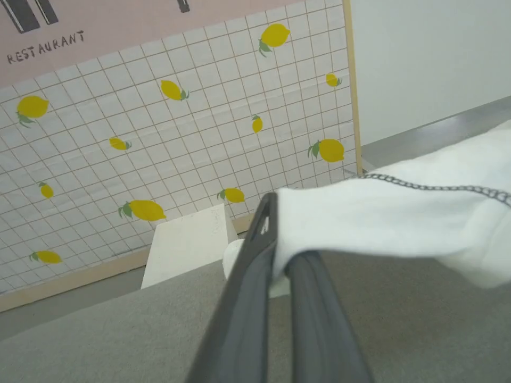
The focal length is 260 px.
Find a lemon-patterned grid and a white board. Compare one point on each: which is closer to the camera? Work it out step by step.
Lemon-patterned grid: at (128, 145), depth ≈ 68.3 cm
White board: at (452, 55), depth ≈ 95.8 cm
Depths: 68.3 < 95.8
Closer: lemon-patterned grid
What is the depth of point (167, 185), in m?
0.77
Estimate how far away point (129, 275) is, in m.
0.88
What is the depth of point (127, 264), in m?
0.87
